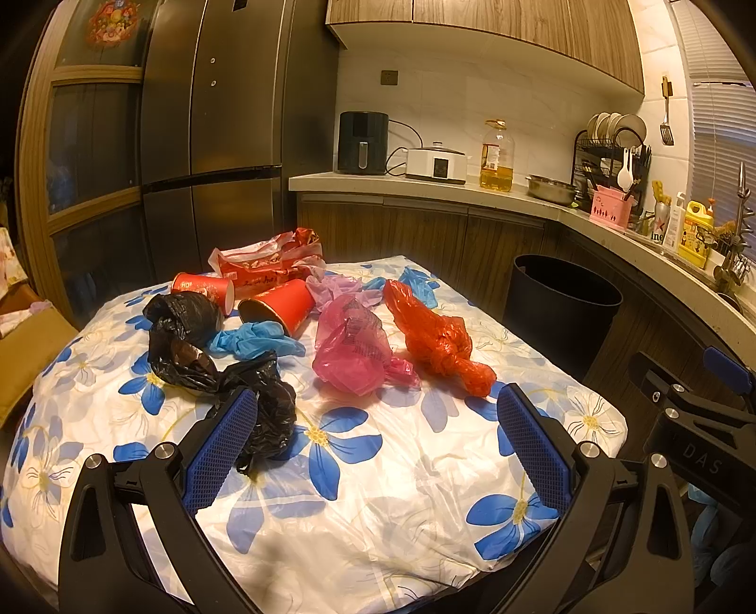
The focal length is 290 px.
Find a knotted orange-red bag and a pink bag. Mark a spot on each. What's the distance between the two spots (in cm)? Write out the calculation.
Knotted orange-red bag: pixel (438, 342), depth ≈ 29.8 cm
Pink bag: pixel (351, 352), depth ≈ 25.4 cm
Offset across the image ≈ 8.6 cm
Depth offset = 29.8 - 25.4 = 4.4 cm
Total distance = √(offset across the image² + depth offset²) = √(8.6² + 4.4²) = 9.7 cm
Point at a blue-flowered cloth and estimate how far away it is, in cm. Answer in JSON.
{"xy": [368, 477], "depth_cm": 20.8}
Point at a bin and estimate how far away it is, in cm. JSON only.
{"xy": [563, 301], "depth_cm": 37.1}
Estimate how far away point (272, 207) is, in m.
0.887
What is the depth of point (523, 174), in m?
1.304
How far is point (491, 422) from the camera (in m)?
0.264
